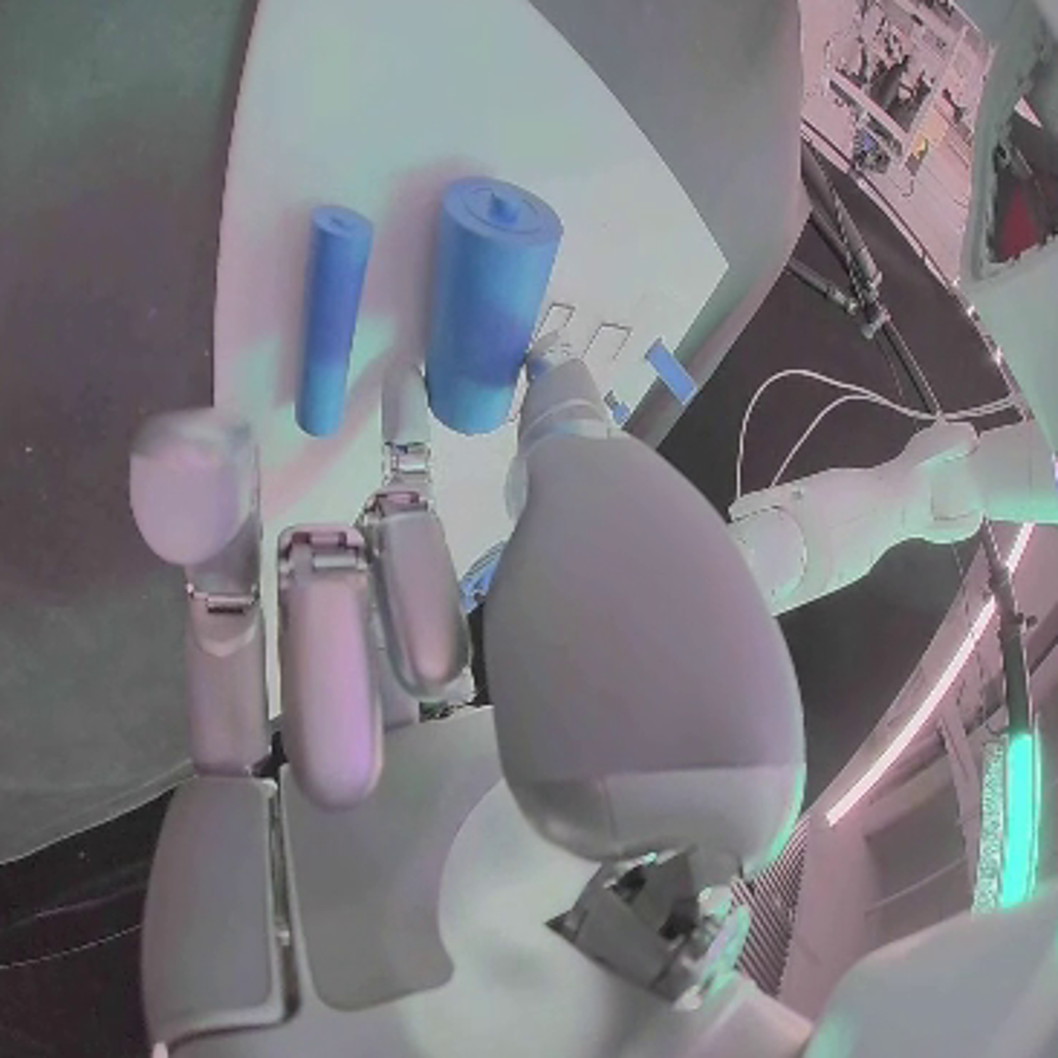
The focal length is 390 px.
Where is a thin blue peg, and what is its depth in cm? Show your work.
Location: (333, 313)
Edges: (322, 437), (343, 210)
Size in the image = √((343 − 322)² + (437 − 210)²) = 228 px
Actual size ≈ 4.9 cm
Distance from the camera = focal length × actual size ÷ size in the image = 390 × 4.9 ÷ 228 = 8.4 cm
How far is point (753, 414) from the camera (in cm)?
66.0
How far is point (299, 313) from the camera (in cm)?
9.1
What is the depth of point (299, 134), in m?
0.062
